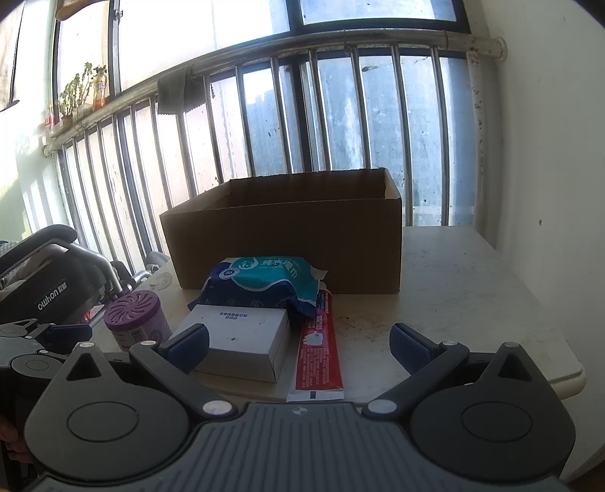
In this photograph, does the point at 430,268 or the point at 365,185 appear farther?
the point at 365,185

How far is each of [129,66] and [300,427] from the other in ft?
4.755

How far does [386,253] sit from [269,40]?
87.2 cm

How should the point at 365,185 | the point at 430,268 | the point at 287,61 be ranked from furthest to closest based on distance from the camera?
the point at 287,61, the point at 365,185, the point at 430,268

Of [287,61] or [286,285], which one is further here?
[287,61]

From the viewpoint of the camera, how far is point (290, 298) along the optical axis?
28.2 cm

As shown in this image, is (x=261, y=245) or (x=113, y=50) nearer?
(x=261, y=245)

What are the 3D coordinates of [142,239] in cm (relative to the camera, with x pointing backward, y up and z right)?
(-110.2, 8.2, -71.0)

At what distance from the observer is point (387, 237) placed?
1.050 ft

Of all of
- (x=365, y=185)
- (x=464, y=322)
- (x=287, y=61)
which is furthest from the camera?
(x=287, y=61)

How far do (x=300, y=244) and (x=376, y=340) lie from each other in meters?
0.140

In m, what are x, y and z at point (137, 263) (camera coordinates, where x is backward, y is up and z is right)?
(-1.165, -0.026, -0.779)

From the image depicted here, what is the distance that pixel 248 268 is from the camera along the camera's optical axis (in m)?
0.308

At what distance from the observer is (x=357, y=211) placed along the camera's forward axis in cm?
30.7

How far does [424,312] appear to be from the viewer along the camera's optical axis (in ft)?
1.017

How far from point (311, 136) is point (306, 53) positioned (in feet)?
0.932

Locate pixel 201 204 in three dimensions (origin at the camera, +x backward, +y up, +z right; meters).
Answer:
(-0.438, 0.088, -0.168)

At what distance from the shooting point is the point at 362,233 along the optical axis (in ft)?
1.050

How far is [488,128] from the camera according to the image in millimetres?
701

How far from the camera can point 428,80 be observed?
0.710m

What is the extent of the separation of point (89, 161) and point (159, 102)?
21.40 inches

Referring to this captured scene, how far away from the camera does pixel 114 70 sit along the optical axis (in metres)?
0.859

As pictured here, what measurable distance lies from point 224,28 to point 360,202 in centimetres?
98.2
